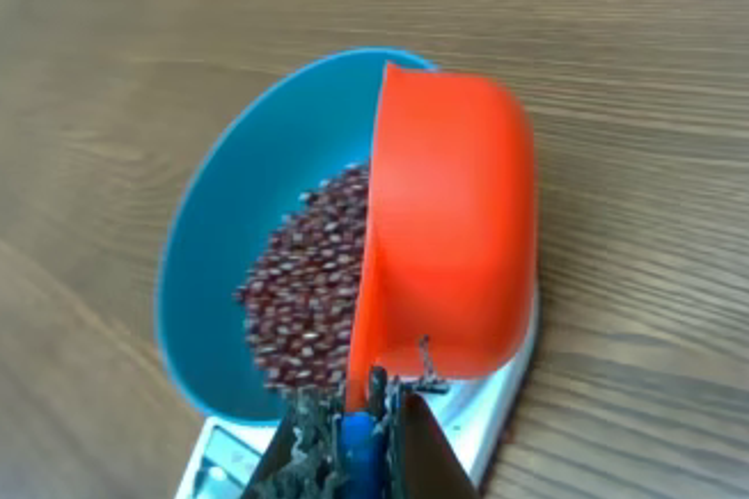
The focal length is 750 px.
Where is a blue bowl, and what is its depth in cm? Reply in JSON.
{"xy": [200, 239], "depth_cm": 36.2}
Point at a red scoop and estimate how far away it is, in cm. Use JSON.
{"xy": [445, 239], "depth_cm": 12.4}
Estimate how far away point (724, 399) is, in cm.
28.0
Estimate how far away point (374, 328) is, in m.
0.12
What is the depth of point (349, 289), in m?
0.34
